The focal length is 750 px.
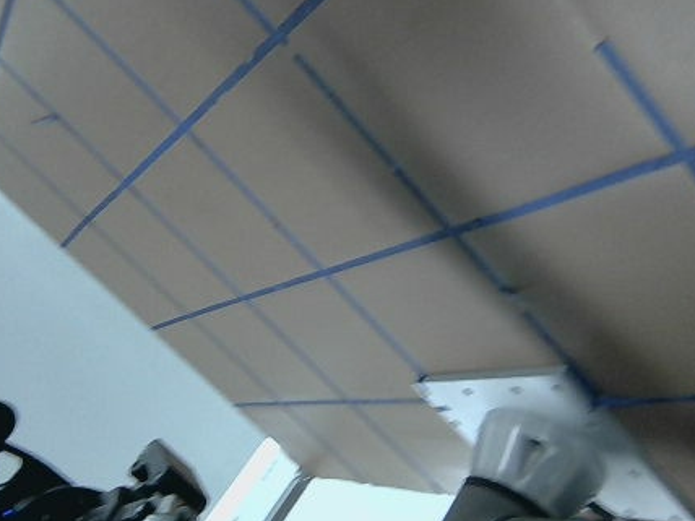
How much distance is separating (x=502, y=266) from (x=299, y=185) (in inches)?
9.11

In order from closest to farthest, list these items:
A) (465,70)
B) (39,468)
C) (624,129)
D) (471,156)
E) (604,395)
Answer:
1. (39,468)
2. (624,129)
3. (465,70)
4. (471,156)
5. (604,395)

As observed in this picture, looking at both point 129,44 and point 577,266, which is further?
point 129,44

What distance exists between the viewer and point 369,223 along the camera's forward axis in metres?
0.782

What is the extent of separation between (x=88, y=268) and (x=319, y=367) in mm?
543

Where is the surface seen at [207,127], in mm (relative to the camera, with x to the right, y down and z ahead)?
(-153, -145, 822)

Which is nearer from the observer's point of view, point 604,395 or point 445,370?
point 604,395

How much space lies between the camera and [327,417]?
1268 millimetres

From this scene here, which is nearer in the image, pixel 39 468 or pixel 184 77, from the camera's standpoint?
pixel 39 468

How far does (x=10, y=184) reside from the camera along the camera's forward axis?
130.4cm

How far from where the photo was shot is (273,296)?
1.040 meters

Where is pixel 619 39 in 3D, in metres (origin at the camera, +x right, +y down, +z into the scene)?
(0.168, -0.136, 0.487)

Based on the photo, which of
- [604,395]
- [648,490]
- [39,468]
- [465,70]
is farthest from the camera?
[648,490]

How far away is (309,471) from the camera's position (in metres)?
1.566

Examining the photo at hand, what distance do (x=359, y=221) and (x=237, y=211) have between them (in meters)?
0.198

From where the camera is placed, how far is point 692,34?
460 mm

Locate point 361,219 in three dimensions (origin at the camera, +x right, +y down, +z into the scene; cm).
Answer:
(1.4, -4.2, 78.5)

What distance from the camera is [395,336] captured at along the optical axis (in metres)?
0.929

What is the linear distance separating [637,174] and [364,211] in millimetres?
289

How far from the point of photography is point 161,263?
1.187 metres

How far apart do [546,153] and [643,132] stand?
0.255 feet

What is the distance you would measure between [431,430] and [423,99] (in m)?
0.592

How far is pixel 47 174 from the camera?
1.174 metres
